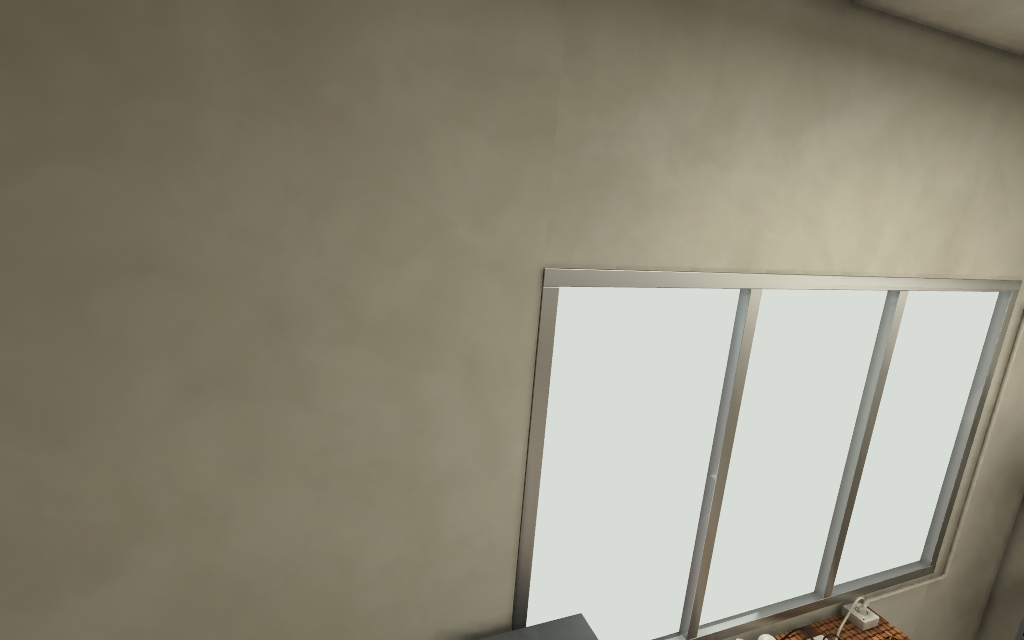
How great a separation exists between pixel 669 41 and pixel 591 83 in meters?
0.203

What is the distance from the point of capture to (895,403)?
1.711 metres

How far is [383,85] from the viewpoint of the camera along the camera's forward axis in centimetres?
89.1

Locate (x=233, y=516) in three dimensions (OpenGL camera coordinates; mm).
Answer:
(-528, -373, -974)

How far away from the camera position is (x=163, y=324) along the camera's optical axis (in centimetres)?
85.6

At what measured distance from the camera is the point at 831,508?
5.646 ft

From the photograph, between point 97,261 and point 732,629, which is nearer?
point 97,261

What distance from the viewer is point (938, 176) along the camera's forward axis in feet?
4.835

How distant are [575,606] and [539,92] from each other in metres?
1.291

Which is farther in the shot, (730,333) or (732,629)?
(732,629)

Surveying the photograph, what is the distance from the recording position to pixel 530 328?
1109 mm

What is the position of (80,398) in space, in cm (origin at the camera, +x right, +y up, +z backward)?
(-70.5, -12.8, -83.8)

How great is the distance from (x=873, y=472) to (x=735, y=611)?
67.3cm

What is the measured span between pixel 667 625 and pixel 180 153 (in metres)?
1.721

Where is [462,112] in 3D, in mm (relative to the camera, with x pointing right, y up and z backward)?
(-92, 384, -950)

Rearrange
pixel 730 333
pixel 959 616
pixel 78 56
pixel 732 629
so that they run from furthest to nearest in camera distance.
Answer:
pixel 959 616, pixel 732 629, pixel 730 333, pixel 78 56

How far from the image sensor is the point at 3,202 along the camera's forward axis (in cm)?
74.5

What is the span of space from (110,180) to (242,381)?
375mm

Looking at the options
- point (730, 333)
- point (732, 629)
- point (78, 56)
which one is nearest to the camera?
point (78, 56)

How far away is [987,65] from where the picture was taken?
4.716 feet

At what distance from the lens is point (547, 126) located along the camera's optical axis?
3.332 feet

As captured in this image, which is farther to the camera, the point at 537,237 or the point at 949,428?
the point at 949,428

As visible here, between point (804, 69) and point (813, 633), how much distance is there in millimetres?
1749
